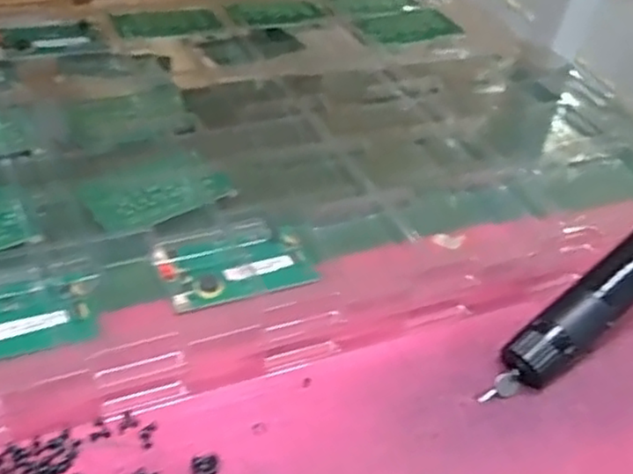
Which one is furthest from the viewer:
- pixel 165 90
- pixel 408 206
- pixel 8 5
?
pixel 8 5

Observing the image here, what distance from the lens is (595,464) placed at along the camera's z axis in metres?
0.40

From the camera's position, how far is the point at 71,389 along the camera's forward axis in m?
0.36

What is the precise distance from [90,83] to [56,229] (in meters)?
0.21

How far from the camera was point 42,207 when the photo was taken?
0.45 meters

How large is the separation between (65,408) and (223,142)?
26.3 centimetres

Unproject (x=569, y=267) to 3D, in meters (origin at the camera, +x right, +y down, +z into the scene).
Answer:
(0.177, 0.023, 0.498)

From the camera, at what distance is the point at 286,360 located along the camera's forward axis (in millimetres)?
418

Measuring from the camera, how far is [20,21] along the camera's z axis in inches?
40.08

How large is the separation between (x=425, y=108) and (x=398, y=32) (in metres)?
0.12

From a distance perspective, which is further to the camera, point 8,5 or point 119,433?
point 8,5

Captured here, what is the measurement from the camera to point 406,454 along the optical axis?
0.39 meters

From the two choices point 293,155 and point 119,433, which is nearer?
point 119,433

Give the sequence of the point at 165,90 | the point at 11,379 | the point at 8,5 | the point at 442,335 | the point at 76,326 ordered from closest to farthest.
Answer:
the point at 11,379, the point at 76,326, the point at 442,335, the point at 165,90, the point at 8,5

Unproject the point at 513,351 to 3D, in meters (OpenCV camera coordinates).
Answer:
(0.120, 0.071, 0.425)

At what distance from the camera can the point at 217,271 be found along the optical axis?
460 millimetres

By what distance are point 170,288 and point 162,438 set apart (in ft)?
0.36

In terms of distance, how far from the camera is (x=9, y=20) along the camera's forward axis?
1.01m

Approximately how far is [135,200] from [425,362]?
0.24 metres

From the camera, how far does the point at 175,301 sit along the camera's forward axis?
431mm

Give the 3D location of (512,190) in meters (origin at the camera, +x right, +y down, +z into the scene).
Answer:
(0.148, -0.034, 0.539)

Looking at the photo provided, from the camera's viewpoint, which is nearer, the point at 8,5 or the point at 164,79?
the point at 164,79

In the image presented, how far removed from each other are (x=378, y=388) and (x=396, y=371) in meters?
0.02
